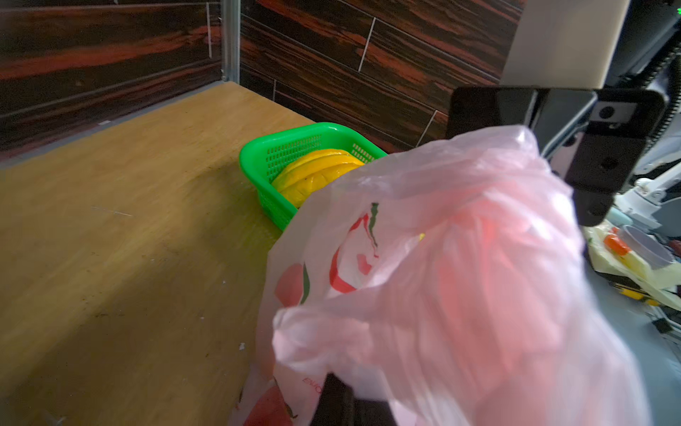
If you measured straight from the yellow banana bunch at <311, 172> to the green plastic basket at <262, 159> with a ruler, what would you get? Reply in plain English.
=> Between the yellow banana bunch at <311, 172> and the green plastic basket at <262, 159>, the distance is 8.3 centimeters.
